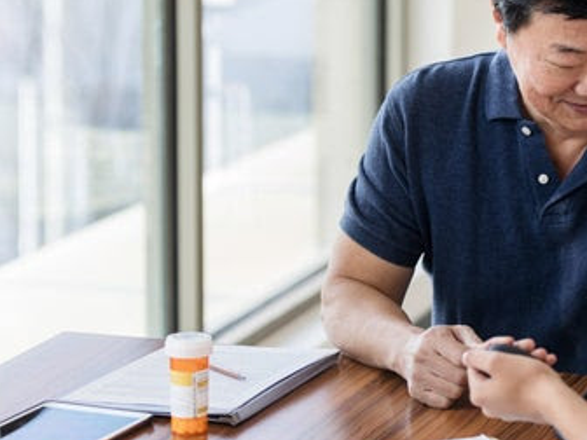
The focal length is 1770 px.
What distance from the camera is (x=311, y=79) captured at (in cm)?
417

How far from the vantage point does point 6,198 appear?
3.11 meters

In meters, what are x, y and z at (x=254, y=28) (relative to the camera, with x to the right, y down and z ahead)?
(-0.09, -0.42, 3.86)

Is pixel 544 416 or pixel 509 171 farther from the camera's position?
pixel 509 171

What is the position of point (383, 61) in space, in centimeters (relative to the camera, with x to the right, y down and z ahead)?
(23, -40, 448)

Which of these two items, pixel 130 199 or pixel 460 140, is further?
pixel 130 199

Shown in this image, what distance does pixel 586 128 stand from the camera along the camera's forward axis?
219 centimetres

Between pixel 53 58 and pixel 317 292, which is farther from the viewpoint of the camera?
pixel 317 292

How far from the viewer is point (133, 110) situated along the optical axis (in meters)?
3.46

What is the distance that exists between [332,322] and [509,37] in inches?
16.4

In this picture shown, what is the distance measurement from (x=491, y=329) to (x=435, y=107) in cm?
30

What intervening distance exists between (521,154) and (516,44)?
15 centimetres

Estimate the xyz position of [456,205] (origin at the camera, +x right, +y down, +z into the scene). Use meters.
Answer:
(0.21, -0.02, 2.27)

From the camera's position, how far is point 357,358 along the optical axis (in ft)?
7.00

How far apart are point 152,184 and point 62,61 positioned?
1.39ft

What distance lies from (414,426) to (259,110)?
209 centimetres

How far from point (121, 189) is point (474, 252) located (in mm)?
1325

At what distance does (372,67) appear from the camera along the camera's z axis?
4.46m

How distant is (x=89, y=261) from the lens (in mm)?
3392

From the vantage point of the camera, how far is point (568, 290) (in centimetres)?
221

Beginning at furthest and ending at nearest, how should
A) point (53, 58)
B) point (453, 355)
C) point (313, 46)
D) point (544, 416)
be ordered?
point (313, 46) > point (53, 58) > point (453, 355) > point (544, 416)

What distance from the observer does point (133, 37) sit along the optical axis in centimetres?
343

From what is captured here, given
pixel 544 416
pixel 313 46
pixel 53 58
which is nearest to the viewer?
pixel 544 416
